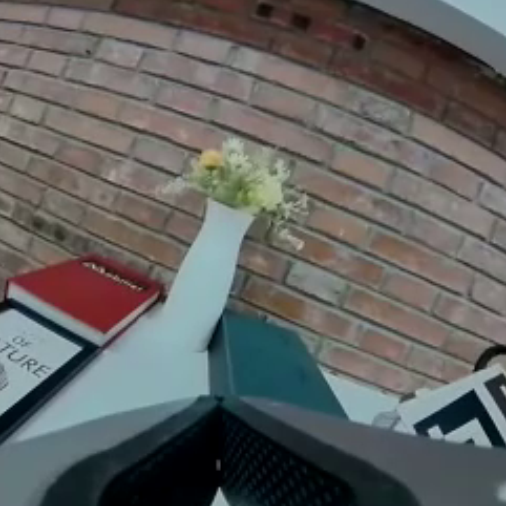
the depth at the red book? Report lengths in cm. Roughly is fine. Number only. 47
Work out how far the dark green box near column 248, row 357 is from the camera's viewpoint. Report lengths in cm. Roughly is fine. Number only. 40
